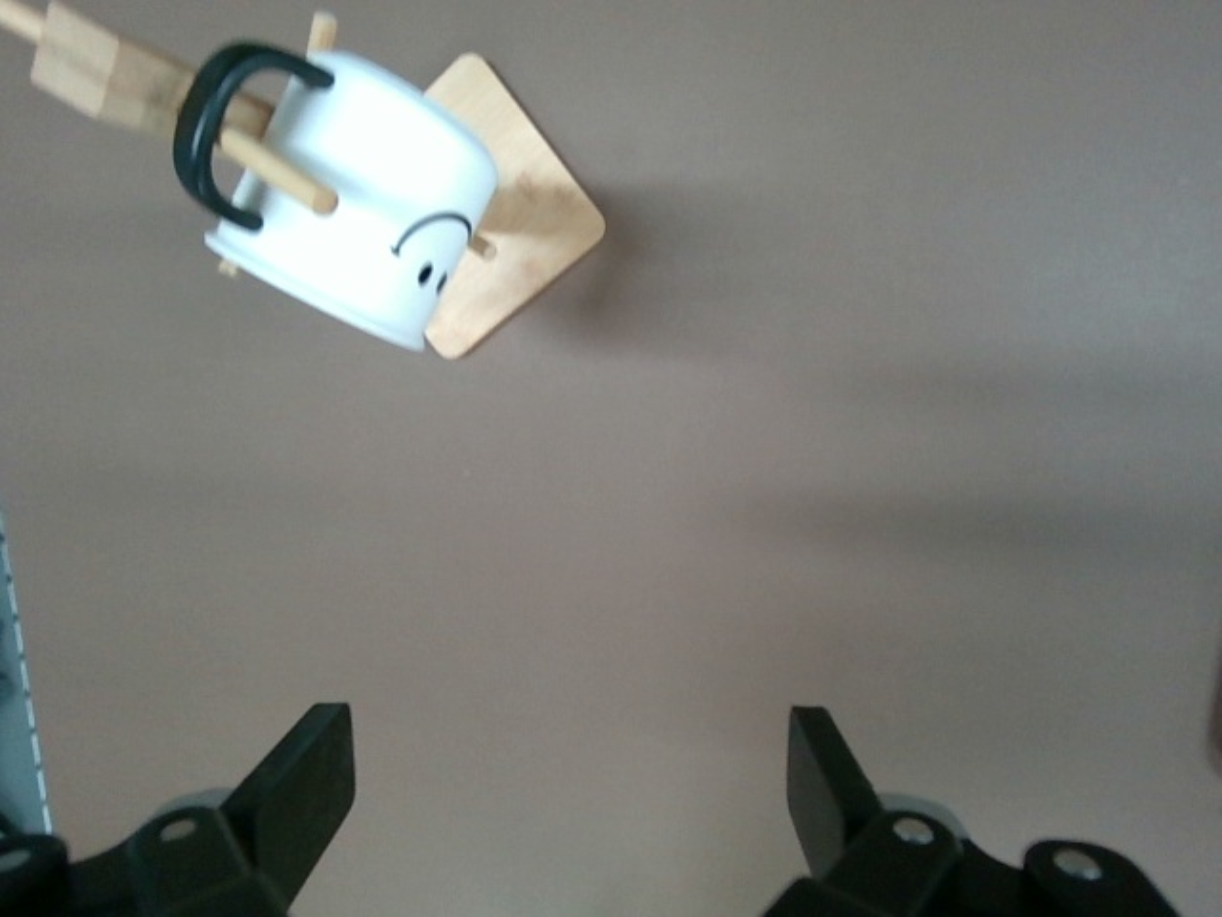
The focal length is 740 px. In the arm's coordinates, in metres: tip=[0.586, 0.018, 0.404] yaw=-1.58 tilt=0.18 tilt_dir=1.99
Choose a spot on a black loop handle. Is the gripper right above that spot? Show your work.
Black loop handle: pixel (222, 75)
Going straight down, the gripper lands at: (692, 461)
Gap right in the image ≈ -0.131 m
Gap up in the image ≈ 0.177 m
Image right, in the arm's axes = (cos(yaw), sin(yaw)) = (cos(-1.58), sin(-1.58)) = (-0.009, -1.000)
Image up, in the arm's axes = (-sin(yaw), cos(yaw)) = (1.000, -0.009)
Move = gap right × image right + gap up × image up = -0.131 × (-0.009, -1.000) + 0.177 × (1.000, -0.009) = (0.178, 0.129) m
Goal = tip + move = (0.586, 0.018) + (0.178, 0.129) = (0.764, 0.147) m
Distance to move = √(0.178² + 0.129²) = 0.220 m
Lined up (within 0.02 m)? 0.220 ≥ 0.02, so no
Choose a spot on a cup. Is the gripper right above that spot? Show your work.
Cup: pixel (413, 176)
Going straight down, the gripper lands at: (692, 461)
Gap right in the image ≈ -0.086 m
Gap up in the image ≈ 0.152 m
Image right, in the arm's axes = (cos(yaw), sin(yaw)) = (cos(-1.58), sin(-1.58)) = (-0.009, -1.000)
Image up, in the arm's axes = (-sin(yaw), cos(yaw)) = (1.000, -0.009)
Move = gap right × image right + gap up × image up = -0.086 × (-0.009, -1.000) + 0.152 × (1.000, -0.009) = (0.153, 0.085) m
Goal = tip + move = (0.586, 0.018) + (0.153, 0.085) = (0.739, 0.103) m
Distance to move = √(0.153² + 0.085²) = 0.175 m
Lined up (within 0.02 m)? 0.175 ≥ 0.02, so no
